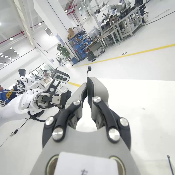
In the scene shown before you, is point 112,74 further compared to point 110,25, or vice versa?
point 110,25

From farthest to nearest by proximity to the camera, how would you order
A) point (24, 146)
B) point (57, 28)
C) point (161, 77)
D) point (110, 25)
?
point (57, 28) > point (110, 25) > point (24, 146) > point (161, 77)

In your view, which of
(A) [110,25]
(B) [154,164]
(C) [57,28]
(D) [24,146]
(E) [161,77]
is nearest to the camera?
(B) [154,164]

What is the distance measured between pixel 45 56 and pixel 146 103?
24.782 ft

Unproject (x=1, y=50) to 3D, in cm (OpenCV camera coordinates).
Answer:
(-623.5, -268.8, 507.3)

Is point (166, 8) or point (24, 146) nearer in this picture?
point (24, 146)

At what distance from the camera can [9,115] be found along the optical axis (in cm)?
33.6

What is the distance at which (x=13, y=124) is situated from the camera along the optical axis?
10.497 ft

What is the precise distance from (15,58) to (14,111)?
7.932 meters

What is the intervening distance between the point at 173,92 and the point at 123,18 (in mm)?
3632

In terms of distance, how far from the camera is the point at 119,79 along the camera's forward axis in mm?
552

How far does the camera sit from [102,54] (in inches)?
138.02

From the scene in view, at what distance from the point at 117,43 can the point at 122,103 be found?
383.8 centimetres

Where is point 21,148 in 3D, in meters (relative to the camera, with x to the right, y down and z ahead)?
(-1.556, 1.413, 1.835)

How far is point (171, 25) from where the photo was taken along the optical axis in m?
1.858

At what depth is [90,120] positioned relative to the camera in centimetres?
43.3

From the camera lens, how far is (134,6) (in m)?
2.805

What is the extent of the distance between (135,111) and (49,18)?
5580mm

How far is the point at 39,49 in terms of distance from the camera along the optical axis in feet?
19.707

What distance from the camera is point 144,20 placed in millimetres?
3074

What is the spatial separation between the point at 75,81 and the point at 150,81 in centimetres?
270.6

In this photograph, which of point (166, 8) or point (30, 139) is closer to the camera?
point (30, 139)

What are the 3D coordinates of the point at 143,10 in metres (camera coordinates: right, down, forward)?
(2.715, -3.738, 3.292)
